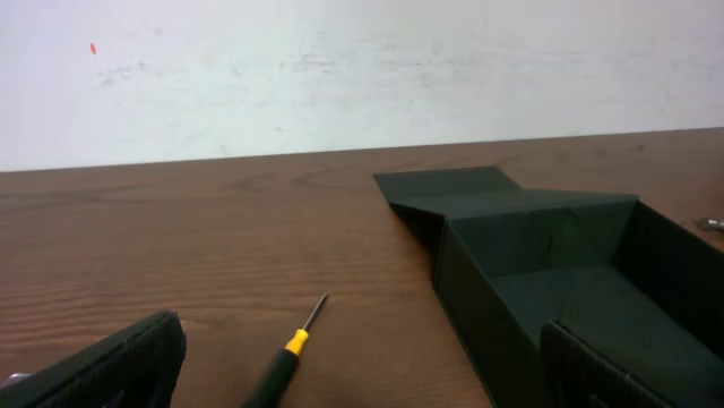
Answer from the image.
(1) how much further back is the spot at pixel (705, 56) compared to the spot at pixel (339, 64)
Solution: Along the optical axis, the spot at pixel (705, 56) is offset behind the spot at pixel (339, 64) by 142 mm.
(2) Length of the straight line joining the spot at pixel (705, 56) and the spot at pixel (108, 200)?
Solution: Measured point to point, the spot at pixel (705, 56) and the spot at pixel (108, 200) are 1023 mm apart.
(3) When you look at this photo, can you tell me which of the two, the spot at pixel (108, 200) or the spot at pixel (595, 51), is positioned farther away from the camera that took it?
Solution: Given the spot at pixel (108, 200) and the spot at pixel (595, 51), the farther one from the lens is the spot at pixel (595, 51).
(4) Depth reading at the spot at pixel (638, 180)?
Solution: The depth at the spot at pixel (638, 180) is 563 mm.
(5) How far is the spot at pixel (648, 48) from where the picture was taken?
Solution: The camera sees the spot at pixel (648, 48) at a depth of 642 mm.
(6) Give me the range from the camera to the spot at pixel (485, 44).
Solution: Along the camera's viewing axis, the spot at pixel (485, 44) is 570 mm out.
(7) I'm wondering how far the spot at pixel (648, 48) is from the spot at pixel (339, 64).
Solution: A straight line from the spot at pixel (339, 64) to the spot at pixel (648, 48) would be 553 mm long.
